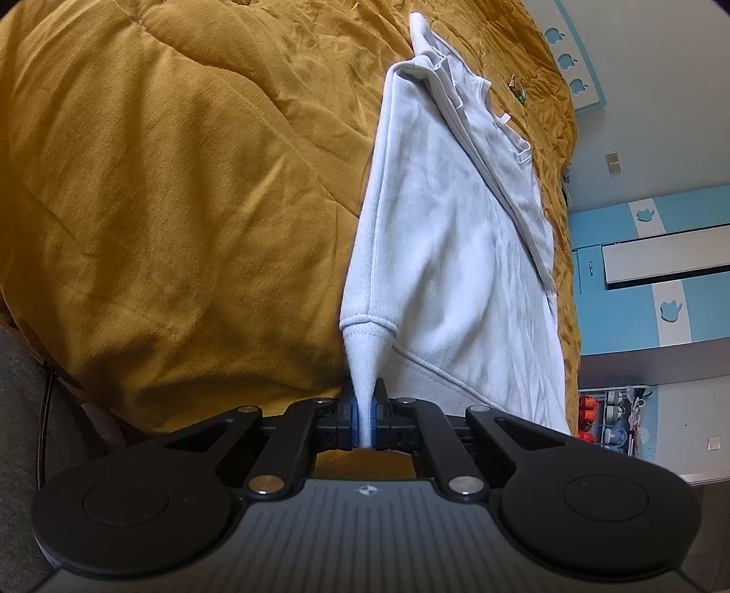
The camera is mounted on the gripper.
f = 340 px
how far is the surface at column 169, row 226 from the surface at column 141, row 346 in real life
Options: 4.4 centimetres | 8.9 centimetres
4.4 centimetres
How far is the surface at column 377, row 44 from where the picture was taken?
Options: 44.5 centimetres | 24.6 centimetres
24.6 centimetres
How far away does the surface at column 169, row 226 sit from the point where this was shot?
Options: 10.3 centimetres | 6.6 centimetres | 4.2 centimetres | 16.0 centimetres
10.3 centimetres
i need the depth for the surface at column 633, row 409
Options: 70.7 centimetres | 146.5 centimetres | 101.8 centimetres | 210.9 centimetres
146.5 centimetres
